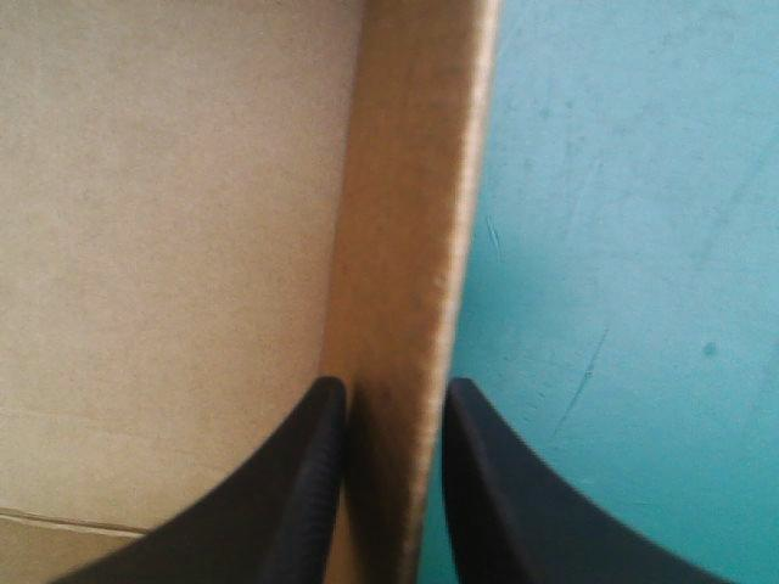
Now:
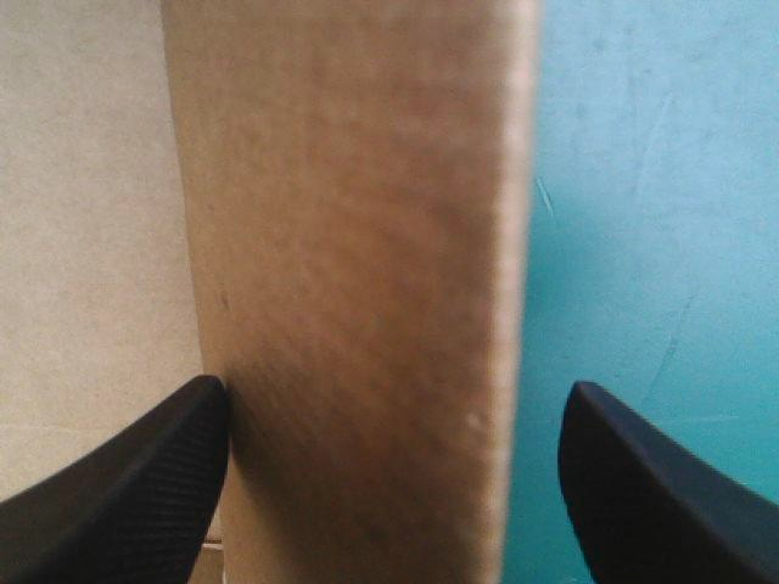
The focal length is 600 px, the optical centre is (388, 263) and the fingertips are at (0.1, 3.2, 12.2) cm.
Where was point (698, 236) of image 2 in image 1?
[613, 277]
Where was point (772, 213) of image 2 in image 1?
[675, 264]
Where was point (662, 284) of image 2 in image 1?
[582, 315]
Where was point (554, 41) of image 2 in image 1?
[510, 107]
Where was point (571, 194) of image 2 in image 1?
[515, 232]
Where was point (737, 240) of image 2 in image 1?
[645, 283]
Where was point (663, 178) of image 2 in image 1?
[589, 226]
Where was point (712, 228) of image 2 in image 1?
[626, 271]
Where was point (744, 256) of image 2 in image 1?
[650, 297]
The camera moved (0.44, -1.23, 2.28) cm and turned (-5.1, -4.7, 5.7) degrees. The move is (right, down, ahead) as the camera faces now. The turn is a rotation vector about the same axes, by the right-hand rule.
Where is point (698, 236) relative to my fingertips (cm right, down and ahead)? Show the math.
In image 1: (613, 277)
Lens distortion: small
Without the rotation = (613, 277) rotated by (5.1, 4.7, -5.7) degrees = (670, 197)
Parallax in y = 197 - 236 = -39 px
Pixels from centre = 197 - 263 = -66 px
Depth = (focal length · move down - pixels from centre · move ahead) / parallax = (600 · (-1.23) - (-66) · 2.28) / (-39) = (-738 - (-150.48)) / (-39) = -587.52 / (-39) = 15.1 cm
Right of the camera = (x - centre x) · depth / focal length = (698 - 388) · 15.1 / 600 = 7.8 cm
Down from the camera = (y - centre y) · depth / focal length = (236 - 263) · 15.1 / 600 = -0.7 cm
From the fingertips = (right, down, depth) - fingertips = (7.8, -0.7, 15.1) - (0.1, 3.2, 12.2) = (7.7, -3.9, 2.9) cm
Between the fingers? no
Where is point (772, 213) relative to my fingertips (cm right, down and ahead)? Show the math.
In image 1: (675, 264)
Lens distortion: small
Without the rotation = (675, 264) rotated by (5.1, 4.7, -5.7) degrees = (736, 177)
Parallax in x = 736 - 772 = -36 px
Pixels from centre = 736 - 388 = 348 px
Depth = (focal length · move right - pixels from centre · move ahead) / parallax = (600 · 0.44 - 348 · 2.28) / (-36) = (264 - 793.44) / (-36) = -529.44 / (-36) = 14.7 cm
Right of the camera = (x - centre x) · depth / focal length = (772 - 388) · 14.7 / 600 = 9.4 cm
Down from the camera = (y - centre y) · depth / focal length = (213 - 263) · 14.7 / 600 = -1.2 cm
From the fingertips = (right, down, depth) - fingertips = (9.4, -1.2, 14.7) - (0.1, 3.2, 12.2) = (9.3, -4.4, 2.5) cm
Between the fingers? no
